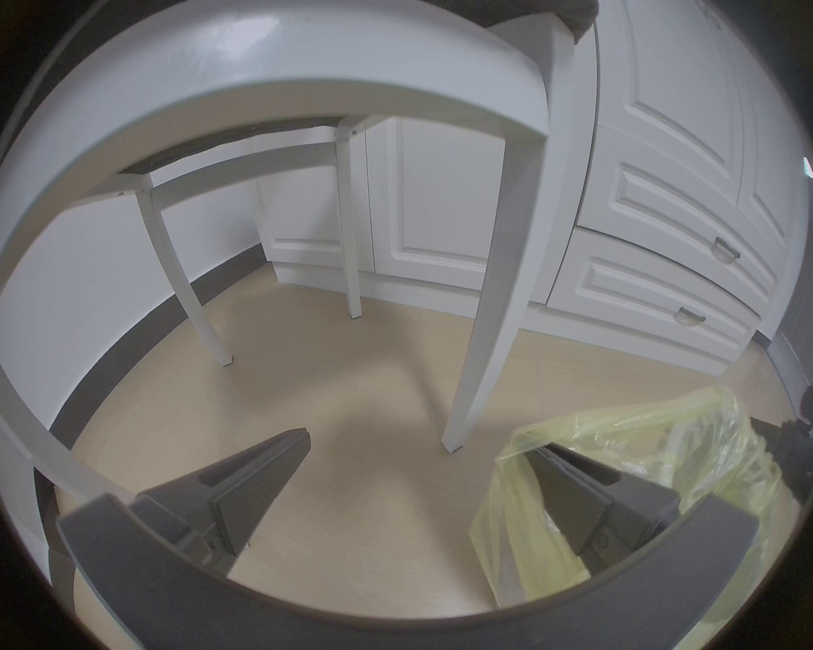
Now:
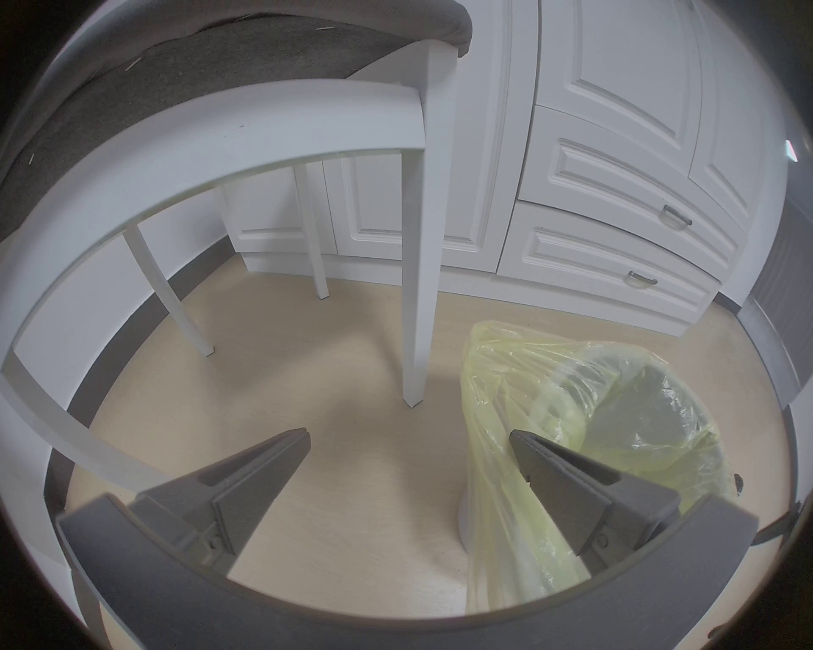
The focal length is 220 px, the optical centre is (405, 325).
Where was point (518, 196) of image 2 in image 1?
[576, 222]
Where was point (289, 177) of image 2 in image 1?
[331, 186]
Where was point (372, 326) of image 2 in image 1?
[408, 354]
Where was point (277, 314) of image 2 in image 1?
[304, 330]
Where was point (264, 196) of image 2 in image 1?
[303, 204]
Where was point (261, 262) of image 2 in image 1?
[292, 273]
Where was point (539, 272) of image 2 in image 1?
[591, 306]
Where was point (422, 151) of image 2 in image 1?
[543, 139]
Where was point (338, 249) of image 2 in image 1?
[376, 267]
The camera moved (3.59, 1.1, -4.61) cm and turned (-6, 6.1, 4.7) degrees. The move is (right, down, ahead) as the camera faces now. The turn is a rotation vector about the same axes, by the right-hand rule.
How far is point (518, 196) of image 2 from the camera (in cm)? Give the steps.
Same point in image 1: (576, 222)
Lens distortion: too large to triangulate
Depth ≈ 36.1 cm
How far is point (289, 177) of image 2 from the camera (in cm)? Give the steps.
Same point in image 1: (331, 186)
Lens distortion: too large to triangulate
Depth ≈ 41.4 cm
